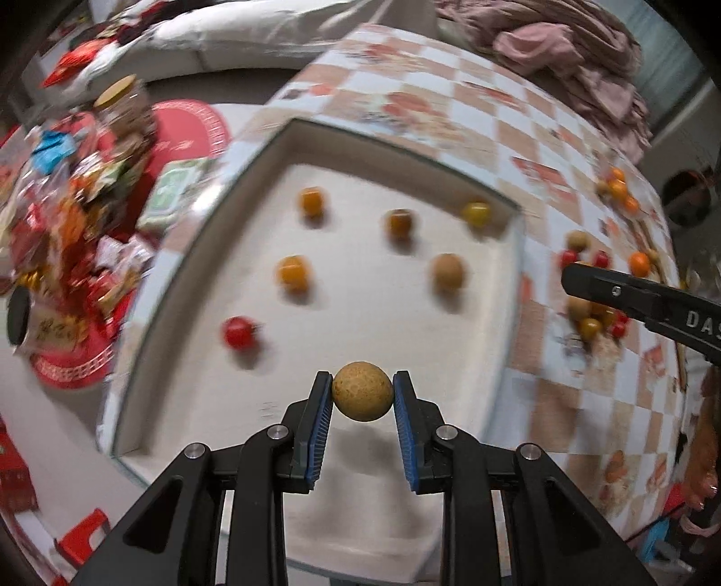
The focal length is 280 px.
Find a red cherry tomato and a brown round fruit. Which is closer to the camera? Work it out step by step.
Red cherry tomato: at (239, 330), depth ≈ 14.8 cm
Brown round fruit: at (361, 387), depth ≈ 11.0 cm
Comparison: 11.0 < 14.8
Closer to the camera: brown round fruit
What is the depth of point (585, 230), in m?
0.25
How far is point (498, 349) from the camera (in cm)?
16.3
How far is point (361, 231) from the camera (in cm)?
19.9
